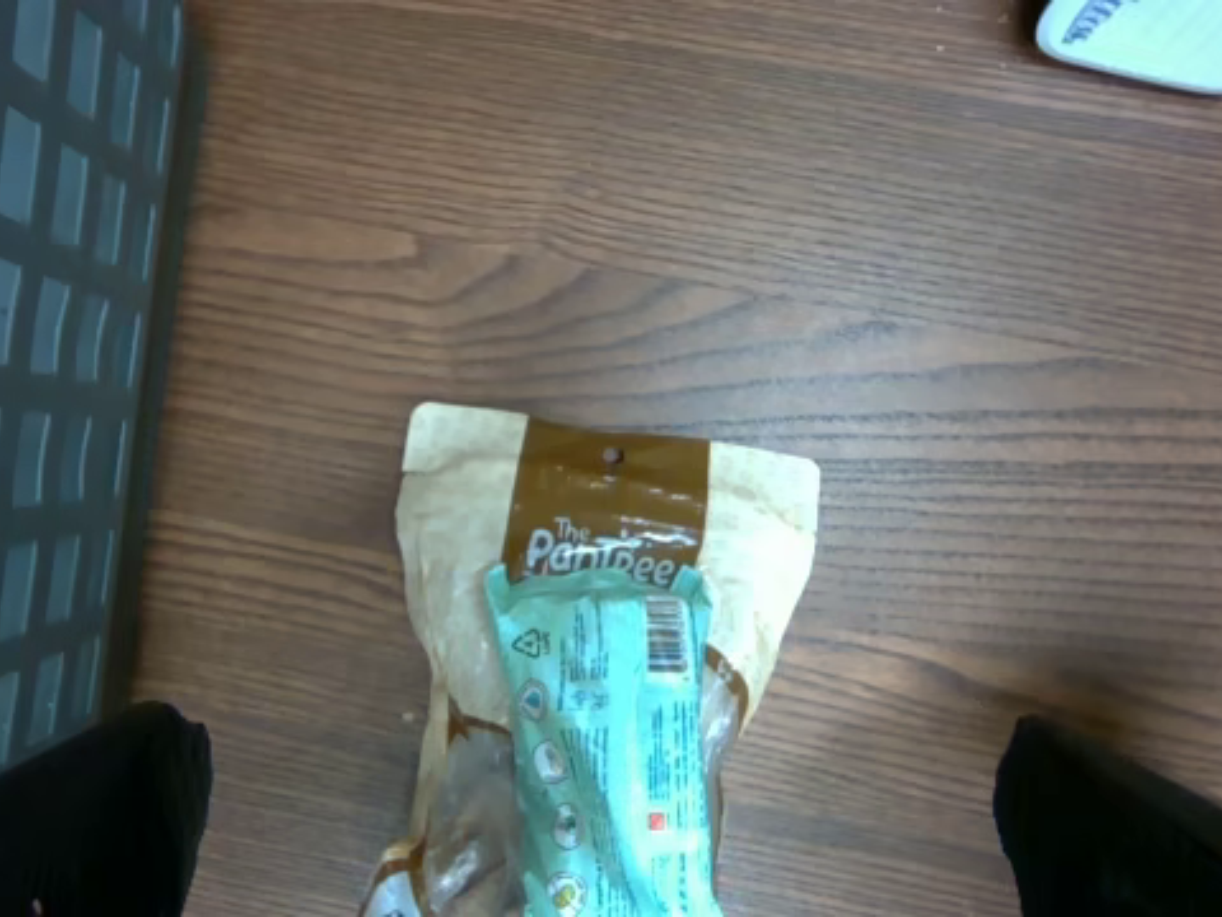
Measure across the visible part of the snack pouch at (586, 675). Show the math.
True size ≈ 12.3 cm
Edges: (427, 662), (762, 691)
Size in pixels = √((762 − 427)² + (691 − 662)²) = 336 px
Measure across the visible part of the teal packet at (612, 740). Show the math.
True size ≈ 6.0 cm
Edges: (516, 743), (702, 738)
Size in pixels = √((702 − 516)² + (743 − 738)²) = 186 px
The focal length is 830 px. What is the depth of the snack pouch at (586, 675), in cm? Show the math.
Depth = focal length × true size / size in pixels = 830 × 12.3 / 336 = 30.4 cm
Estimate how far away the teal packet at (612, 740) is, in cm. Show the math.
Depth = focal length × true size / size in pixels = 830 × 6.0 / 186 = 26.8 cm
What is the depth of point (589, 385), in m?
0.316
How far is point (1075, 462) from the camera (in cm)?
31.2
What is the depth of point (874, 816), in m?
0.312
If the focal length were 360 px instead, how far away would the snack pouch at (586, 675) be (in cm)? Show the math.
Depth = focal length × true size / size in pixels = 360 × 12.3 / 336 = 13.2 cm
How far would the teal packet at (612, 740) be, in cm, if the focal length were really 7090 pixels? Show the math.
Depth = focal length × true size / size in pixels = 7090 × 6.0 / 186 = 228.7 cm
